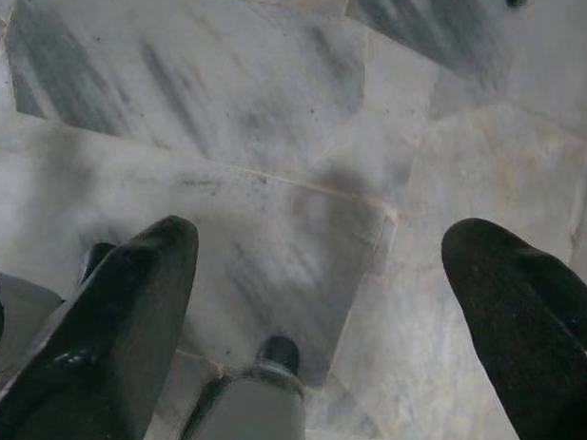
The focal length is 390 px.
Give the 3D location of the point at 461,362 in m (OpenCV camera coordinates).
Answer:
(0.275, 0.233, 0.639)

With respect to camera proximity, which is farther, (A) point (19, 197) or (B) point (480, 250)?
(A) point (19, 197)

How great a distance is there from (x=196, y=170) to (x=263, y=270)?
20.8 centimetres

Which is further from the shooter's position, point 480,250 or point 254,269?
point 254,269

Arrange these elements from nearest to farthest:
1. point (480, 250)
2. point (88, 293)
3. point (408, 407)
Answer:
1. point (88, 293)
2. point (480, 250)
3. point (408, 407)

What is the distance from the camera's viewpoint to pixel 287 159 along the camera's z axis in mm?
673

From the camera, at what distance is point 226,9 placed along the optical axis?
0.707 m

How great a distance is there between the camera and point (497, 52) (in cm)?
70.3

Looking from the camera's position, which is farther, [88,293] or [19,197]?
[19,197]

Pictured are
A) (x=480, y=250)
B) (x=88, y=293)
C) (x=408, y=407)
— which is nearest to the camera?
(x=88, y=293)

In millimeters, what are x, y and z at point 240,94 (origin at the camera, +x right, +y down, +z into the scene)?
(-95, -225, 687)

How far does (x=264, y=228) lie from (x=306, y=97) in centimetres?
24.5

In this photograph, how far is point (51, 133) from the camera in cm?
68.3

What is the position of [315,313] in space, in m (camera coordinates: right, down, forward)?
(0.036, 0.153, 0.644)

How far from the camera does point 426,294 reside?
64.9 cm

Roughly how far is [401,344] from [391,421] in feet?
0.401

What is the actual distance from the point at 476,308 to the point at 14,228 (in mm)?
777

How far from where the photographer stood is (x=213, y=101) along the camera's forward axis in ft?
2.251

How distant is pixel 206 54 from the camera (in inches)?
27.43

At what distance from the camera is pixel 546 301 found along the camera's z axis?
0.063m

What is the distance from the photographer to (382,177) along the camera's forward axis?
671mm

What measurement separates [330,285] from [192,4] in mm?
570

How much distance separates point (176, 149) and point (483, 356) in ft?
2.164
